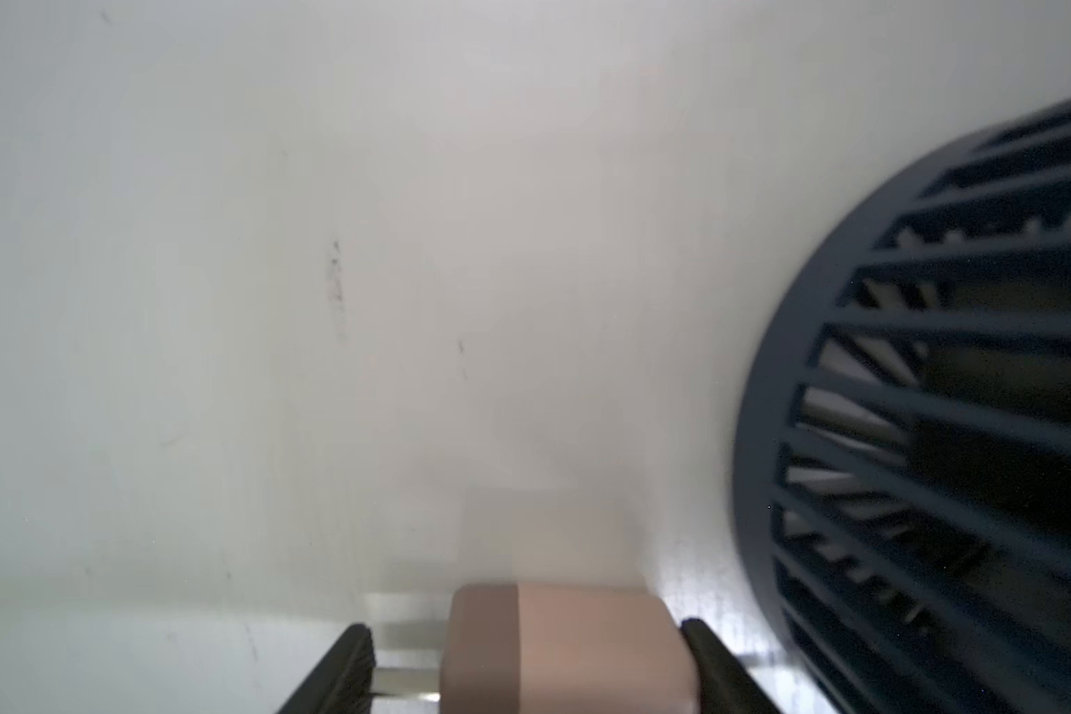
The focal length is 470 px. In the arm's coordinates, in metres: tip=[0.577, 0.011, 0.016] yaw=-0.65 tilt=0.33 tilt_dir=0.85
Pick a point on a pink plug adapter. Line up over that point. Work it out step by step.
Pink plug adapter: pixel (588, 696)
Where the gripper would land: (526, 647)
Gap right in the picture ≈ 0.009 m
Gap up in the picture ≈ 0.008 m, after correcting for the viewing angle (in raw pixels, the point is below the landing spot)
Picture right, in the arm's axes = (cos(yaw), sin(yaw)) = (cos(-0.65), sin(-0.65)) = (0.796, -0.605)
Picture up, in the arm's axes = (-sin(yaw), cos(yaw)) = (0.605, 0.796)
Move = gap right × picture right + gap up × picture up = 0.009 × (0.796, -0.605) + 0.008 × (0.605, 0.796) = (0.012, 0.001) m
Target = tip + move = (0.577, 0.011) + (0.012, 0.001) = (0.589, 0.012) m
Length of the move = √(0.012² + 0.001²) = 0.012 m
Lined up before moving (within 0.02 m)? 0.012 < 0.02, so yes
